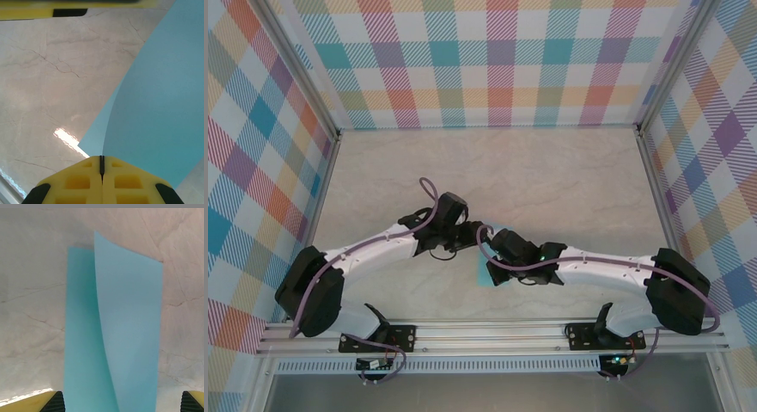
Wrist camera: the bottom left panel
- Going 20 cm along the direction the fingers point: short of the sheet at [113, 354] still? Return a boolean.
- False
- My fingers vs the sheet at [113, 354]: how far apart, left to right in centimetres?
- 0.7 cm left, roughly.
